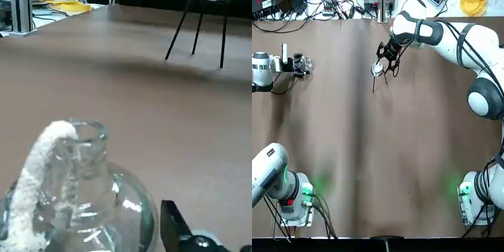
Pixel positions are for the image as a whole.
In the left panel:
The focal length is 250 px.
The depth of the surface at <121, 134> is 27.5cm.
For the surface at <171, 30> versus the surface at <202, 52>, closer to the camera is the surface at <202, 52>.
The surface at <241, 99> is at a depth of 40.3cm.
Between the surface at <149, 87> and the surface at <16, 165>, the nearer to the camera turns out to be the surface at <16, 165>.
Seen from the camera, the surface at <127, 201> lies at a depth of 14.6cm.
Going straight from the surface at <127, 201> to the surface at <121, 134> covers 13.3cm.
